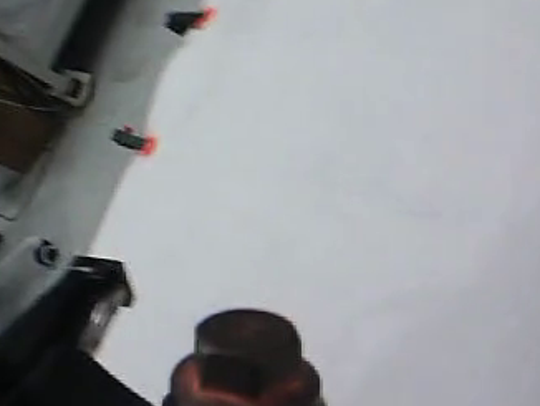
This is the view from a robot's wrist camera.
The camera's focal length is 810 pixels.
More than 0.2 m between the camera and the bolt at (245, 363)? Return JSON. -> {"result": false}
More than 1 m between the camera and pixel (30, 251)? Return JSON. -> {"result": true}
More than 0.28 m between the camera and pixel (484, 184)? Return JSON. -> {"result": true}
